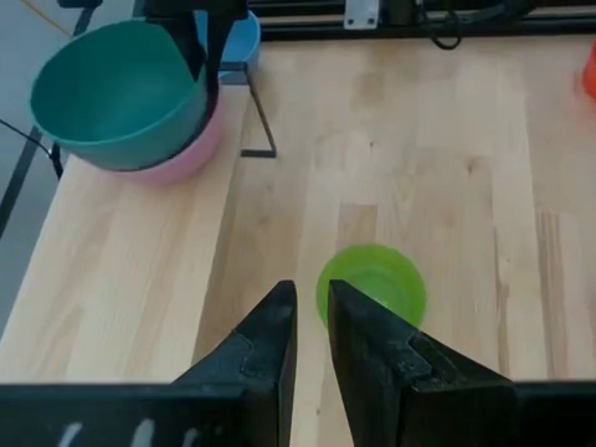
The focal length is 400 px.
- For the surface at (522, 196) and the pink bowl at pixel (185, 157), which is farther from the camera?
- Farther: the surface at (522, 196)
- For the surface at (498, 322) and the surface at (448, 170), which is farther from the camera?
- Farther: the surface at (448, 170)
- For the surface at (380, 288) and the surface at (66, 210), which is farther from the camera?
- Farther: the surface at (380, 288)
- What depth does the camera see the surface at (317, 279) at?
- About 50.0cm.
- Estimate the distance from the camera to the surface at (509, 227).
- Depth: 49.2cm.
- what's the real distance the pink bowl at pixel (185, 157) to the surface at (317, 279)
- Around 23.0cm, point to point.
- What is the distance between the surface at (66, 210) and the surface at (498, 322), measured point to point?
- Around 48.5cm, point to point.
